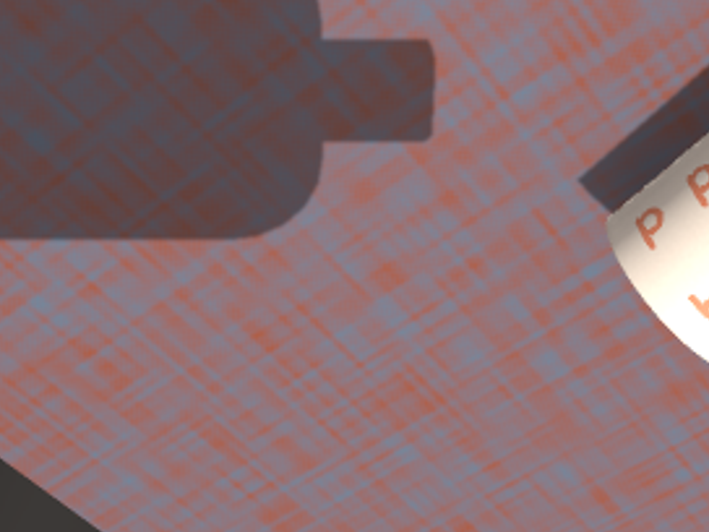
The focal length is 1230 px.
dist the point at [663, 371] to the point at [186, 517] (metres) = 0.11
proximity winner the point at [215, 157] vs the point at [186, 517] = point at [215, 157]
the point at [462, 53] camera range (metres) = 0.20
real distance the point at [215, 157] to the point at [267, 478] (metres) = 0.08
